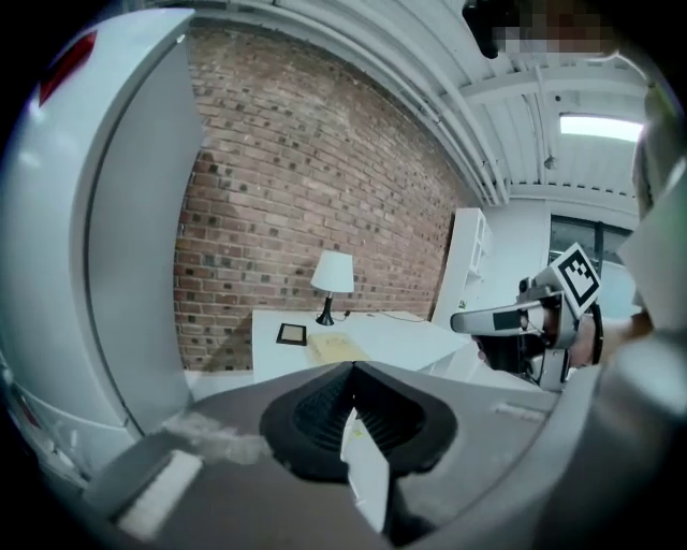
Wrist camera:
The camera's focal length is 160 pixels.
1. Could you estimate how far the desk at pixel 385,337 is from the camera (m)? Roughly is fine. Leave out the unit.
0.78
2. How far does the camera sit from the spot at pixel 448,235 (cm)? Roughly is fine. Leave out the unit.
154
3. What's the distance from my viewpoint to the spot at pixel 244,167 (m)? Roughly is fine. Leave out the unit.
0.58
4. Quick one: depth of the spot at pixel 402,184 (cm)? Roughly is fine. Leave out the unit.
106
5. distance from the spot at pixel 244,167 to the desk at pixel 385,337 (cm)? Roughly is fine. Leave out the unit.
106
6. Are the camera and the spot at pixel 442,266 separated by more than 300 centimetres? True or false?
False
